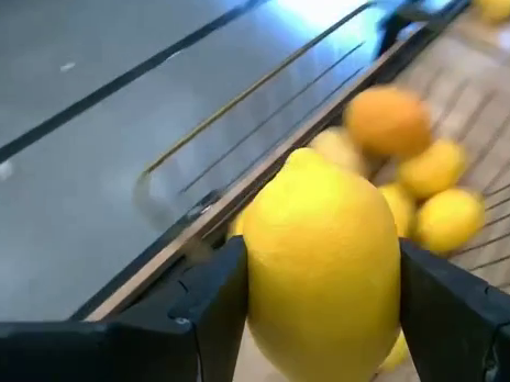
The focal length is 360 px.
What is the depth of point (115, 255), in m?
1.188
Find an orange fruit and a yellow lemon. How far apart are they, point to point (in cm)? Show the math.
Orange fruit: pixel (388, 114), depth ≈ 30.4 cm
Yellow lemon: pixel (319, 232), depth ≈ 8.1 cm
Difference in the image plane ≈ 10.6 cm
Depth difference = 30.4 - 8.1 = 22.3 cm
Distance = √(difference in the image plane² + depth difference²) = √(10.6² + 22.3²) = 24.7 cm
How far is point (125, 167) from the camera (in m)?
1.374
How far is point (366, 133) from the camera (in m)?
0.316
